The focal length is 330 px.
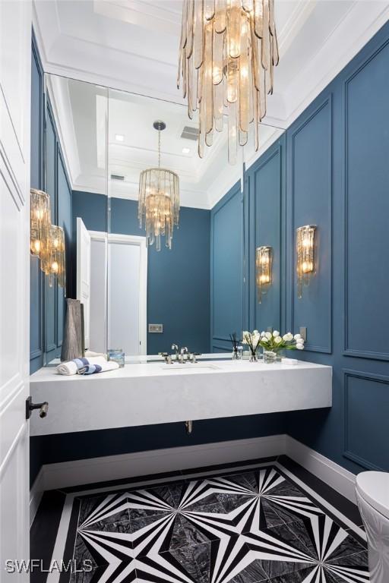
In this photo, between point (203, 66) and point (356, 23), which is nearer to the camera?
point (203, 66)

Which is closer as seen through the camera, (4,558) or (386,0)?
(4,558)

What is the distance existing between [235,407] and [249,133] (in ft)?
7.35

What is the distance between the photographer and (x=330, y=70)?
223 cm

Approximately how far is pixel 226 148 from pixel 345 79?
3.01ft

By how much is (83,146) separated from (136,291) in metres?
1.09

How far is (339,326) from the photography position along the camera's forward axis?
212 centimetres

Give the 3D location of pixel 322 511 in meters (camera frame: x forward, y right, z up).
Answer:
(1.91, 0.75, -1.29)

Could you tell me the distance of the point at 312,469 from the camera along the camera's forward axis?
2.35 m

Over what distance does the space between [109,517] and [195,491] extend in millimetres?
571

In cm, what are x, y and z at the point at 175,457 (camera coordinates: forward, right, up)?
(242, -14, -123)

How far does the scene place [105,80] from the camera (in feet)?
7.43

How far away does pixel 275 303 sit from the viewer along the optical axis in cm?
272

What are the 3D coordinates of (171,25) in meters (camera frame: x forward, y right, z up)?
(2.07, -0.15, 1.70)

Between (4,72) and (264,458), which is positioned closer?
(4,72)

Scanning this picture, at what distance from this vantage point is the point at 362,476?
52.2 inches

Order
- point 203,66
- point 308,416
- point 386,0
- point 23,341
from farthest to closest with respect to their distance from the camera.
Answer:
point 308,416 → point 386,0 → point 203,66 → point 23,341

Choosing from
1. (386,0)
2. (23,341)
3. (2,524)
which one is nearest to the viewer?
(2,524)

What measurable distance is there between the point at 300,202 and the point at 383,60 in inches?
37.7

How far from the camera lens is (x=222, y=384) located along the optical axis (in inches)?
78.9

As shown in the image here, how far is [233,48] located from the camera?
4.79ft

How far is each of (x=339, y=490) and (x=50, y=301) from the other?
2.20 metres

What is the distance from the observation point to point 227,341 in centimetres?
262
